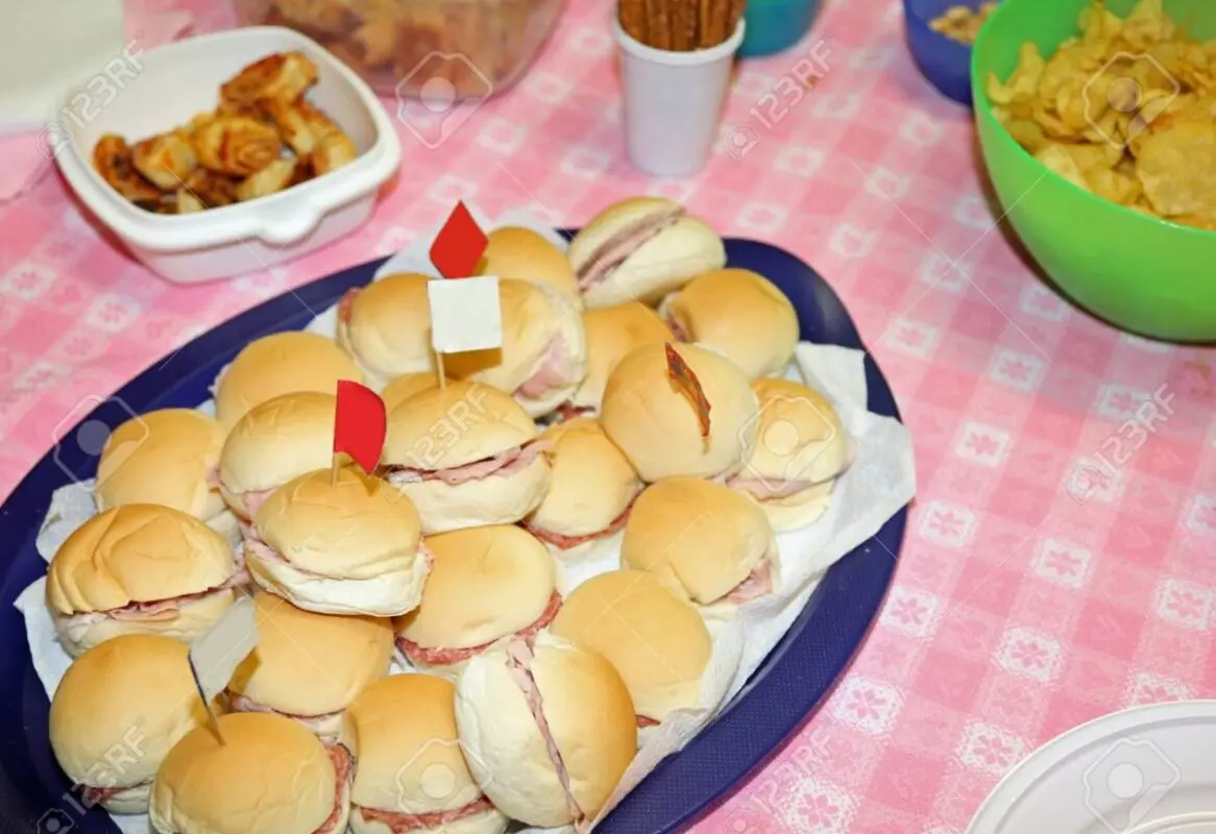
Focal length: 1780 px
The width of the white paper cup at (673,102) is 5 centimetres.
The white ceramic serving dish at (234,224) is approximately 14 centimetres in width.
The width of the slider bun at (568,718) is 6 centimetres.
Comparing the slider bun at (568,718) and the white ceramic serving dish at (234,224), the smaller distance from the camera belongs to the slider bun.
